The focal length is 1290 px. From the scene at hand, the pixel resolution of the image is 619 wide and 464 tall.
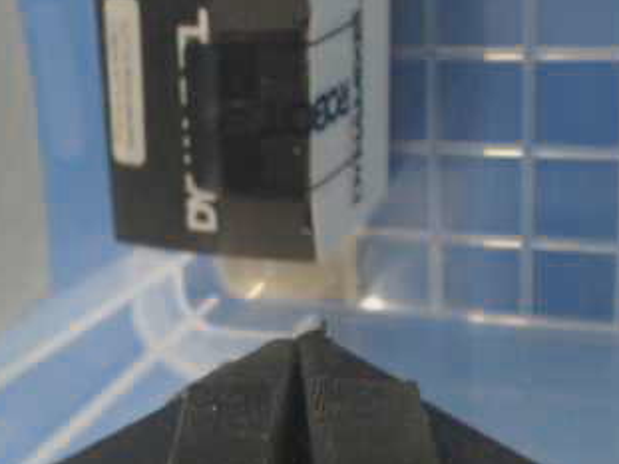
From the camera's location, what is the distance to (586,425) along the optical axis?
0.997 ft

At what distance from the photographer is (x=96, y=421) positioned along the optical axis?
29.6 centimetres

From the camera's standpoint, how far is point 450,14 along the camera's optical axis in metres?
0.301

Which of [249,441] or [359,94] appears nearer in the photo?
[249,441]

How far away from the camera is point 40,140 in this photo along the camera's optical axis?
0.262m

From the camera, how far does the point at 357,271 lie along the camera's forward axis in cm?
32.7

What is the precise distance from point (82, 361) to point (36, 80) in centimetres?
6.6

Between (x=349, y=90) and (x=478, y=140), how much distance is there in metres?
0.043

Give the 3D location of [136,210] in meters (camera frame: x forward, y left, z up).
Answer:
(0.280, 0.037, 0.005)

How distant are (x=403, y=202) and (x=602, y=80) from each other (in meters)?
0.055

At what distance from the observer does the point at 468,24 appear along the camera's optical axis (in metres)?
0.301

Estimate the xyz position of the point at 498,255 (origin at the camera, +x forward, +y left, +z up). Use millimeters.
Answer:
(315, -45, -6)

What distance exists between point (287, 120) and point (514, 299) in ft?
0.281

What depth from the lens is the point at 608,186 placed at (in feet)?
0.990

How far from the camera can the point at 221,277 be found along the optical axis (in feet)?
1.107

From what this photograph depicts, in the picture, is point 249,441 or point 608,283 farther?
point 608,283

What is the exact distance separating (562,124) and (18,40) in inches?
4.88

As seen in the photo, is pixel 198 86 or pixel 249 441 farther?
pixel 198 86

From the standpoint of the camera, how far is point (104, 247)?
0.952 ft

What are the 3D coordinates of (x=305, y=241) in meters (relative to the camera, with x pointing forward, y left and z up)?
(0.269, 0.001, -0.002)

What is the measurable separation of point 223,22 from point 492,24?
7.0 centimetres
